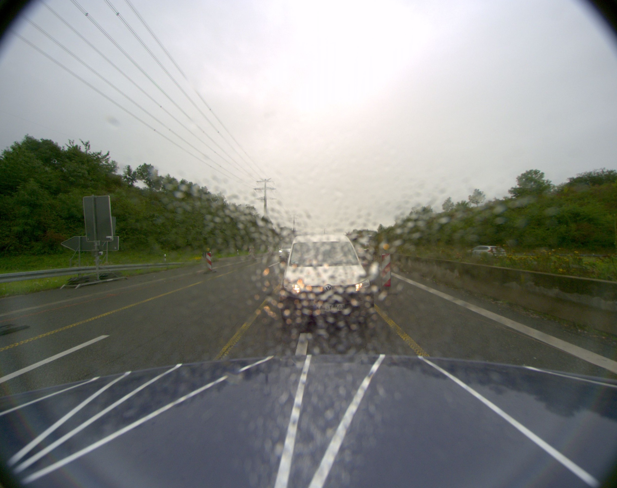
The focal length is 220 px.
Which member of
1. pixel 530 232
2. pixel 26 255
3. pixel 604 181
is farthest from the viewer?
pixel 604 181

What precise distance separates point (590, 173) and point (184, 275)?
90353mm

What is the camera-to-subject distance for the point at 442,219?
6122 centimetres

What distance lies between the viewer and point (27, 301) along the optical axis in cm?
730

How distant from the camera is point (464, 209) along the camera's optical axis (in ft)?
222

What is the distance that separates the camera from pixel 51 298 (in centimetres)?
769

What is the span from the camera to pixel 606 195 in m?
40.2

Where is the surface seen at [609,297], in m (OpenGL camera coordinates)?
(4.61, -0.77, -3.32)

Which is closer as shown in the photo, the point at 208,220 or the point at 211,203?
the point at 208,220

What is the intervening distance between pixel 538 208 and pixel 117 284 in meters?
61.5

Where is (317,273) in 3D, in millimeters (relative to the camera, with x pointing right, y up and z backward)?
(159, -566, -4498)

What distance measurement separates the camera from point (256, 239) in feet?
188

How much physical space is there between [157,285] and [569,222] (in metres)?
58.6

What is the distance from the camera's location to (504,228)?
4372 centimetres

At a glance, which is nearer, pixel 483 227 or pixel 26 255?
pixel 26 255

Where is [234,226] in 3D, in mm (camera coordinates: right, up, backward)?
(-18365, 4870, -52847)

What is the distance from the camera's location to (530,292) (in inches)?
182

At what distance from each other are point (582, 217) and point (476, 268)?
51091 mm

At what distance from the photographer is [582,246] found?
35627 mm

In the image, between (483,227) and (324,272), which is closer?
(324,272)

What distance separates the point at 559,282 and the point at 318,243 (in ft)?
16.0

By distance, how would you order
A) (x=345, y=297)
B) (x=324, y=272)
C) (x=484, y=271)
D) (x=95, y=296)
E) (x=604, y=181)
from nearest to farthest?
(x=345, y=297) → (x=324, y=272) → (x=484, y=271) → (x=95, y=296) → (x=604, y=181)

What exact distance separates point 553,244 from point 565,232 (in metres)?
2.71
